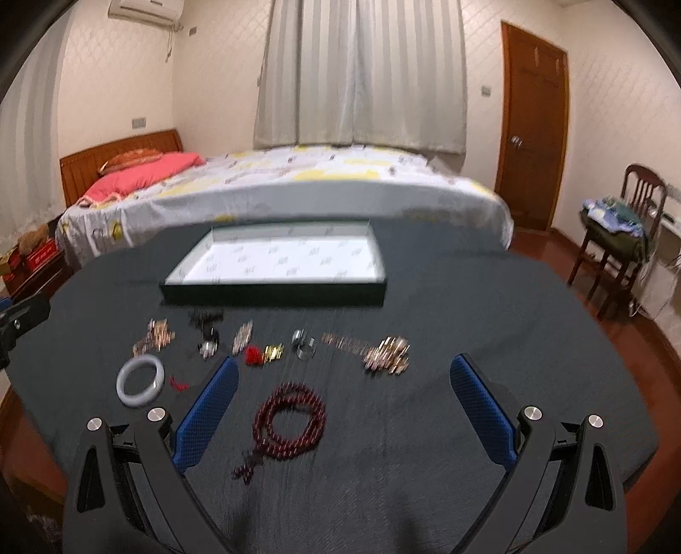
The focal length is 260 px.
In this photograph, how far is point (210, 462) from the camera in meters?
0.16

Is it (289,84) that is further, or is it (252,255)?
(289,84)

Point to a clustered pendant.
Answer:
(383,352)

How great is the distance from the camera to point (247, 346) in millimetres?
270

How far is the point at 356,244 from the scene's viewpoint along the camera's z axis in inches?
18.64

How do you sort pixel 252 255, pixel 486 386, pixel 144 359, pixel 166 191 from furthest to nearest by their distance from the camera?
pixel 166 191 → pixel 252 255 → pixel 144 359 → pixel 486 386

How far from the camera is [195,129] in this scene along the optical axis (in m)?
1.75

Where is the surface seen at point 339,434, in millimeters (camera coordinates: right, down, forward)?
(-4, 121, 189)

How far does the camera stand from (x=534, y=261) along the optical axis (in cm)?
43.7

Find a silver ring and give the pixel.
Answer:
(304, 344)

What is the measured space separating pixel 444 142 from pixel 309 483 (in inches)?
84.76

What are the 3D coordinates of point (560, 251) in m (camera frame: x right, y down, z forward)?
(1.975, -0.318, 1.768)

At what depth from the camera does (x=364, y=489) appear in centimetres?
14.8

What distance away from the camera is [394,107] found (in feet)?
5.17

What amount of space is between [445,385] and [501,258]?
33.5cm

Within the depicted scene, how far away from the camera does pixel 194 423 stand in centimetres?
6.6

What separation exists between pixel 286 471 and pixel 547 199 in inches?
112.20

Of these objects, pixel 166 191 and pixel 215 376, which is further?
pixel 166 191

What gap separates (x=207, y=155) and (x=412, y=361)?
2442 mm
